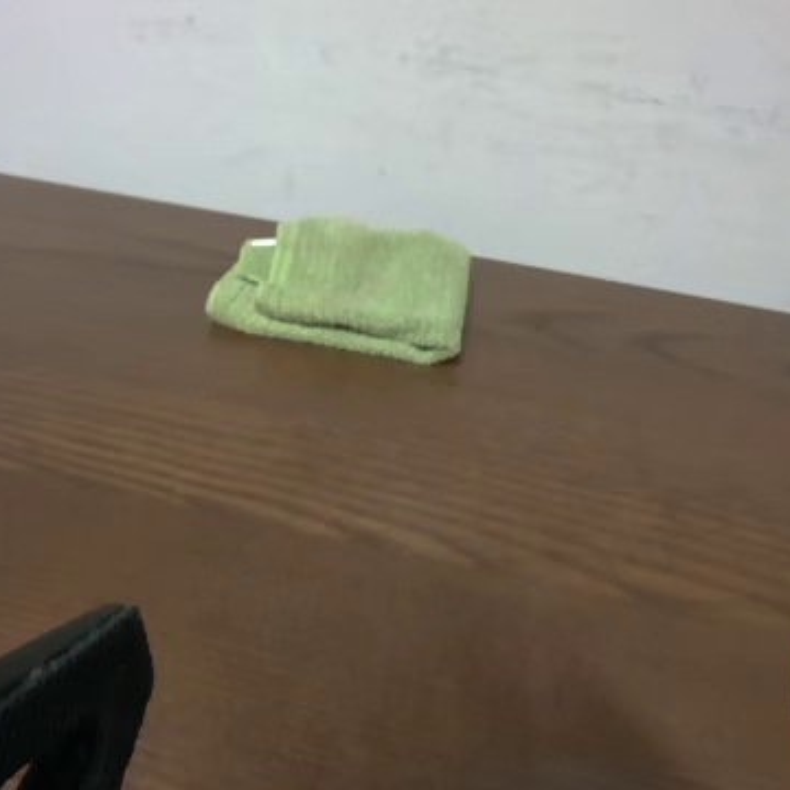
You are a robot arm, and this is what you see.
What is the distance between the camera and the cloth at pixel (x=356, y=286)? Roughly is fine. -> It's roughly 48 centimetres from the lens.
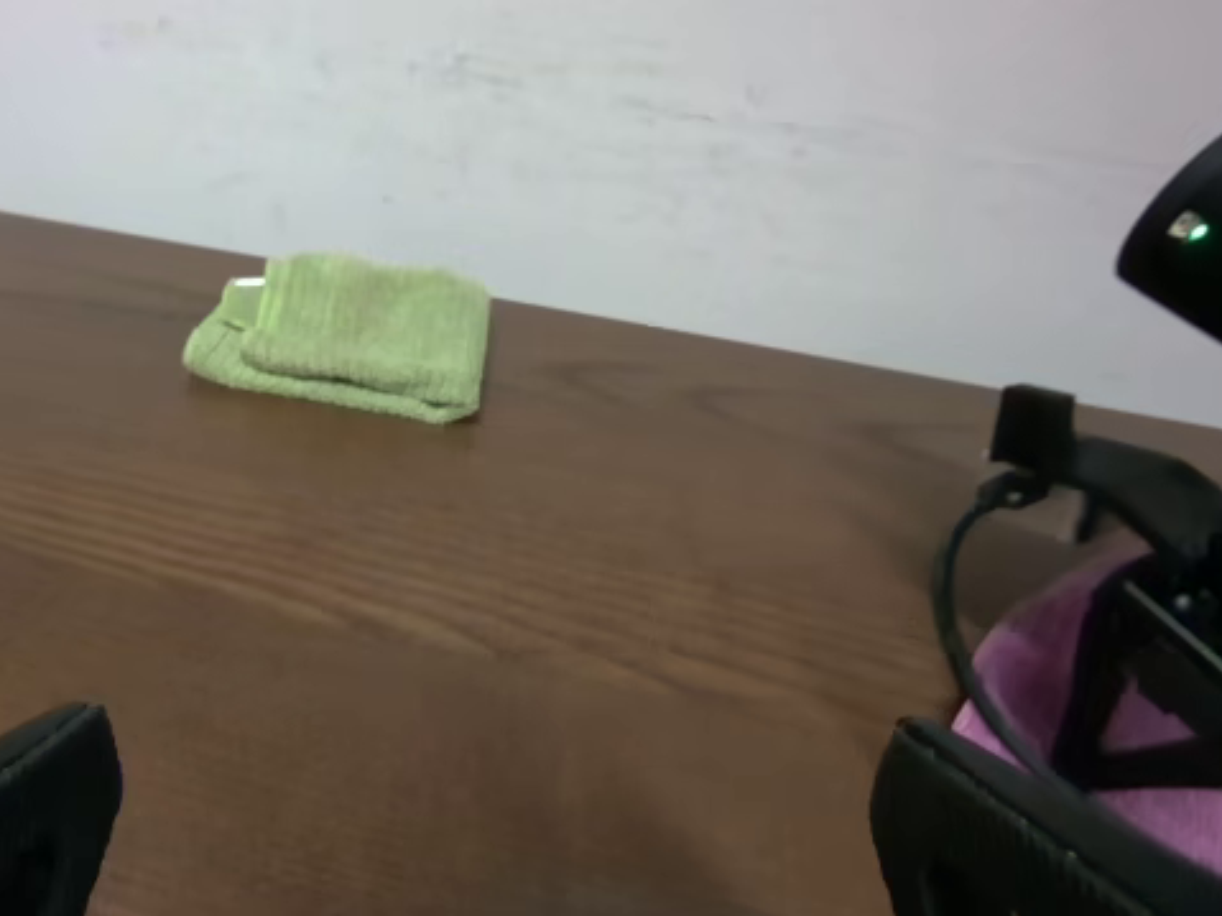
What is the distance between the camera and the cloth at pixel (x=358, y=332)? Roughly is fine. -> It's roughly 48 centimetres from the lens.
